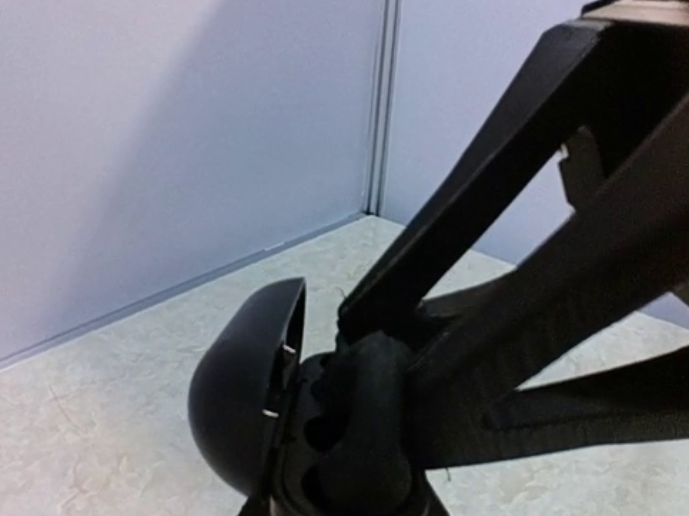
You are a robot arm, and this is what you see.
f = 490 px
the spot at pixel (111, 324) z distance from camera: 562 millimeters.
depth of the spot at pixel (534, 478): 396 millimeters.
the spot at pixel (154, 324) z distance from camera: 574 millimeters.
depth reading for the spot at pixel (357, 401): 68 millimeters.
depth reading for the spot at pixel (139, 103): 539 millimeters.
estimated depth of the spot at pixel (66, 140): 480 millimeters.
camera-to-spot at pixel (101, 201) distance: 544 millimeters.
